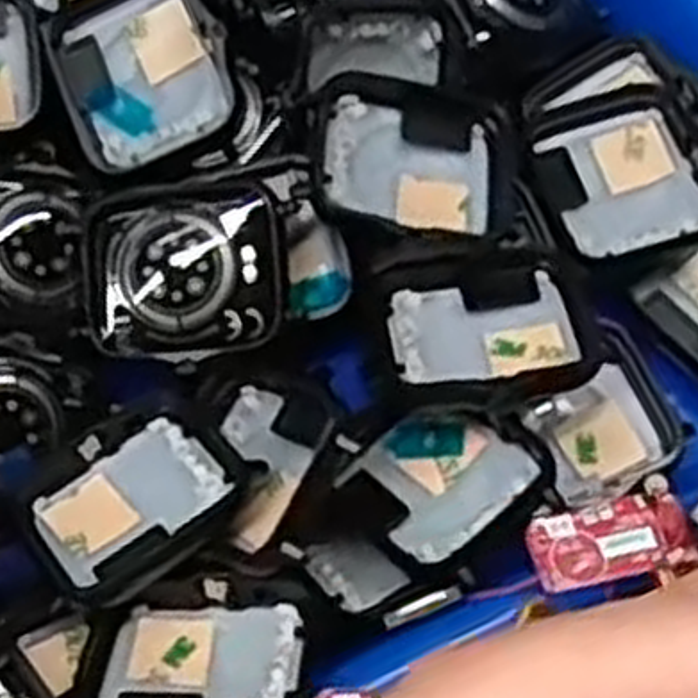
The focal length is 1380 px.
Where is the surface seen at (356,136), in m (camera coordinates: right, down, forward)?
(0.001, -0.045, 0.292)

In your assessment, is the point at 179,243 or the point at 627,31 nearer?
the point at 179,243

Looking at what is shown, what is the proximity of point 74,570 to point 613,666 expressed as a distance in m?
0.118

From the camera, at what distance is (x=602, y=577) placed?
0.846ft

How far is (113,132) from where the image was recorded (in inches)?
11.83

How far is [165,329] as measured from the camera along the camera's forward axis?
0.277m

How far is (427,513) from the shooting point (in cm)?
27.3

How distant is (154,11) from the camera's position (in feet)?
0.997

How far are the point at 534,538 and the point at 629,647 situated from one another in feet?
0.287

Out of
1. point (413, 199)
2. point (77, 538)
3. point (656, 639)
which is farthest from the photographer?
point (413, 199)

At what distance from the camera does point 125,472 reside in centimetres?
27.5

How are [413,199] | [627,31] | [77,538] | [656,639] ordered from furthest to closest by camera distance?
[627,31], [413,199], [77,538], [656,639]

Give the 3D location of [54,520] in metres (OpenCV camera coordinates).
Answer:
(-0.058, 0.034, 0.268)

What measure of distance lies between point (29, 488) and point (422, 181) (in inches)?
4.09

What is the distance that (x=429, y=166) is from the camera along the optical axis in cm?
29.6

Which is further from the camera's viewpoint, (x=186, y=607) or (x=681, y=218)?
(x=681, y=218)

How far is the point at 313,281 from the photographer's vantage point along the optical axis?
11.55 inches

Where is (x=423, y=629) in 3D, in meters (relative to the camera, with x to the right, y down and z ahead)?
(0.013, 0.050, 0.252)

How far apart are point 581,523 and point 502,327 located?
0.149 ft

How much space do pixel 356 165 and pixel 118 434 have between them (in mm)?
75

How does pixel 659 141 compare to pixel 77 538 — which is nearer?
pixel 77 538

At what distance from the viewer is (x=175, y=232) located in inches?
10.95
